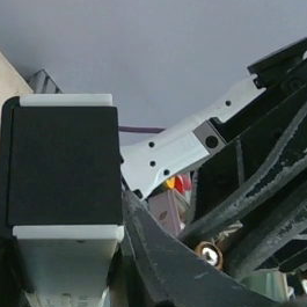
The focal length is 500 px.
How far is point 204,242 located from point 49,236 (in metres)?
0.105

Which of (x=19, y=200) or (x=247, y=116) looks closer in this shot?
(x=19, y=200)

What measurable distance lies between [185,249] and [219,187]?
119mm

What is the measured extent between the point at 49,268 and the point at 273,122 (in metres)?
0.140

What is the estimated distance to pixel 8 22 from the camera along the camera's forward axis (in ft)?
2.568

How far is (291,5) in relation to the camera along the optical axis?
796mm

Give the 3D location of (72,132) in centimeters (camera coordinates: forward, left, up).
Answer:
(9.5, 1.6, 0.4)

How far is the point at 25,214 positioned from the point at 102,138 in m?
0.021

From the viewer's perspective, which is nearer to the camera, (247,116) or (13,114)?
(13,114)

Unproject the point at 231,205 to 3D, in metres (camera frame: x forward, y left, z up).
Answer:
(0.179, -0.026, -0.018)

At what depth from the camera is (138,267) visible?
9.3cm

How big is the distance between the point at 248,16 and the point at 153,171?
1.170 ft

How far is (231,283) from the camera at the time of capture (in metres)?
0.087

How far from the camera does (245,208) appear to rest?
18.2cm

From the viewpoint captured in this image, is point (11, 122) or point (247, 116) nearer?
point (11, 122)

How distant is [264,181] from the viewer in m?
0.184

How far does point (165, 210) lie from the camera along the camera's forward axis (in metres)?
0.813

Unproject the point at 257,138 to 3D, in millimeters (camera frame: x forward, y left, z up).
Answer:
(221, -43, 7)

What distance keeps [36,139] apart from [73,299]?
0.054 metres

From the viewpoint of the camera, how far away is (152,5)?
0.780 m

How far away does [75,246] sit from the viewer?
0.303ft
